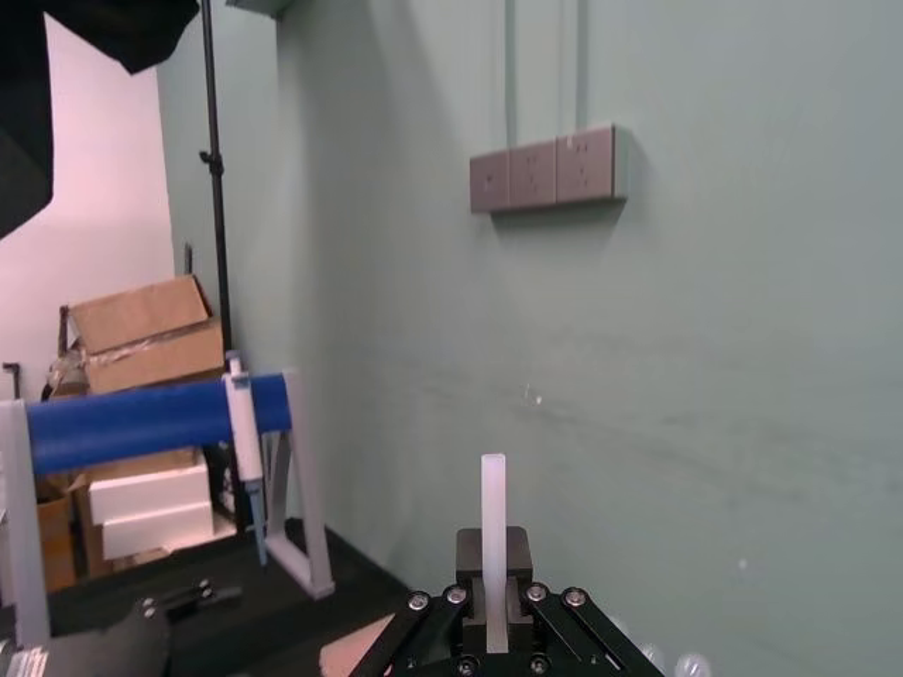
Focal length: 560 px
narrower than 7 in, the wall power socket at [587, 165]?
Yes.

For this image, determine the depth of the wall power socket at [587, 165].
27.5 in.

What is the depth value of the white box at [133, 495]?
61.9 in.

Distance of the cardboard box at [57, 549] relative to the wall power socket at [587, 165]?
82.3 in.

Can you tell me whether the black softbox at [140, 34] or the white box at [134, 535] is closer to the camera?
The black softbox.

